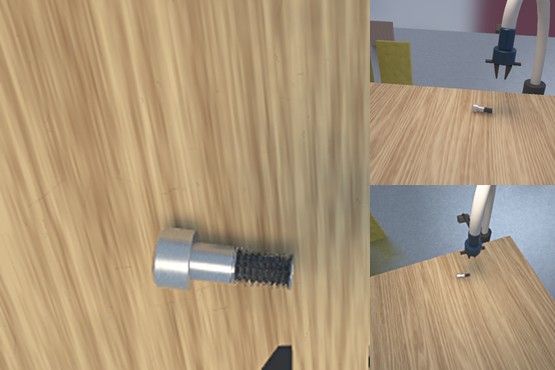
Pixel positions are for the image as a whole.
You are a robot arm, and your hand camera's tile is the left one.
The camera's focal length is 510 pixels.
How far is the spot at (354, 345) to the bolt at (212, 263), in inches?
4.1 in
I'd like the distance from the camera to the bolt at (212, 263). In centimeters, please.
Looks like 25.0 cm.
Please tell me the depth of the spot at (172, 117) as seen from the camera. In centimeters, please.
It's 25.5 cm away.
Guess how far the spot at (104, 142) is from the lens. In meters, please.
It's roughly 0.266 m from the lens.
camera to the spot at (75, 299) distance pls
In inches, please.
The spot at (75, 299) sits about 11.9 in away.
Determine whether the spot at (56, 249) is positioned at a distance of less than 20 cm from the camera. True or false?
false
